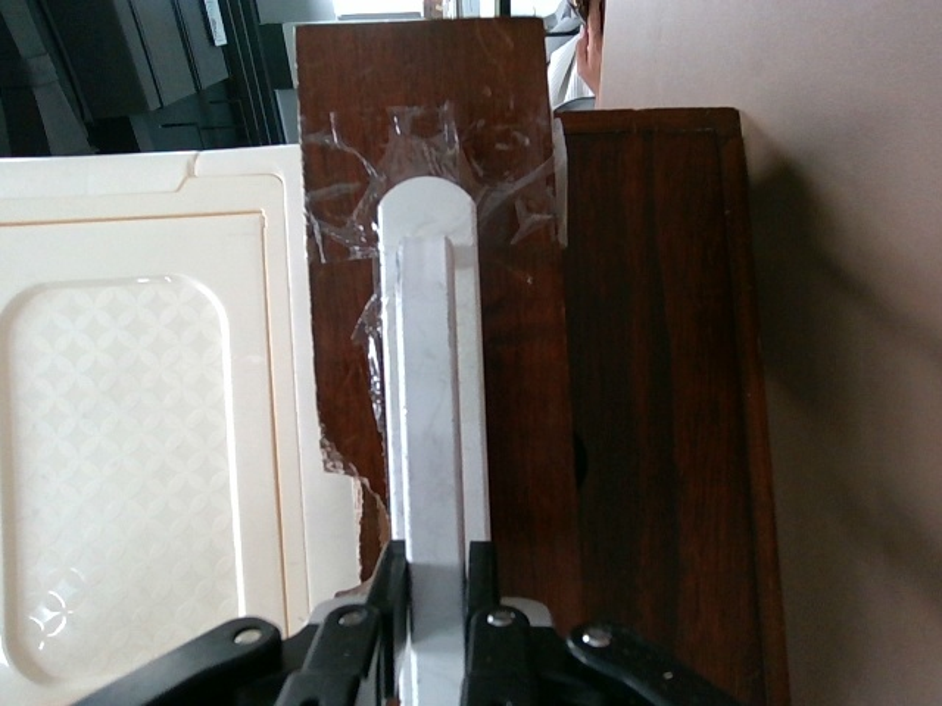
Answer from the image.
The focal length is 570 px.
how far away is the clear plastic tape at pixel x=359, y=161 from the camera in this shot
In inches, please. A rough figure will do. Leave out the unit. 7
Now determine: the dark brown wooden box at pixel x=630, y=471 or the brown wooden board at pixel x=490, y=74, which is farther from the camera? dark brown wooden box
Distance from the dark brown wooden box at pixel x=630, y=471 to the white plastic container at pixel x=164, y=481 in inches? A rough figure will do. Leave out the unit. 9
